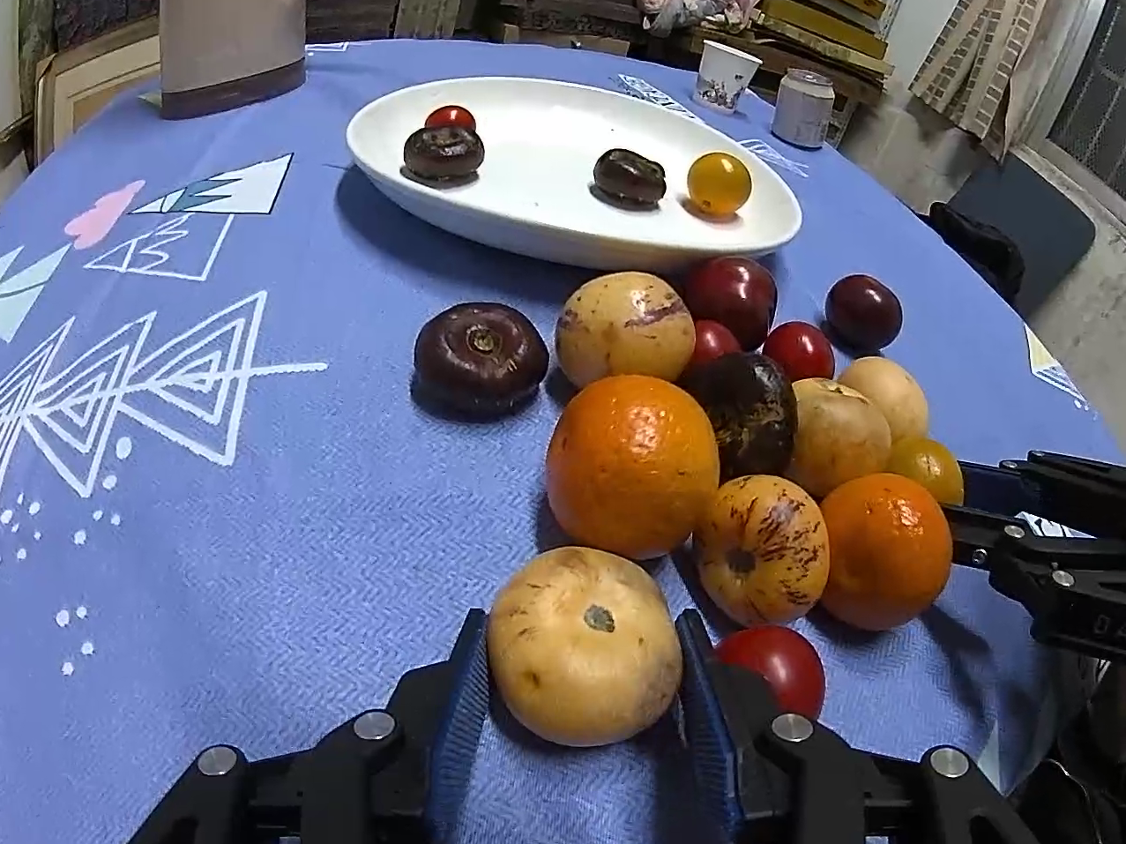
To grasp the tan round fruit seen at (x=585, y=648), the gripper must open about 3.9cm.
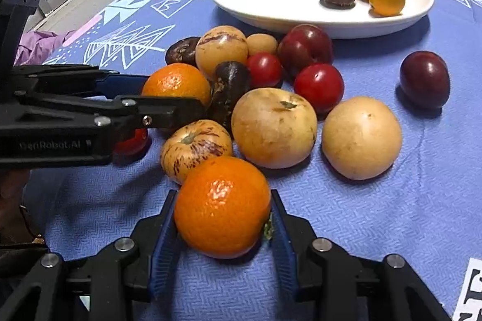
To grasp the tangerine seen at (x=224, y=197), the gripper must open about 3.7cm.
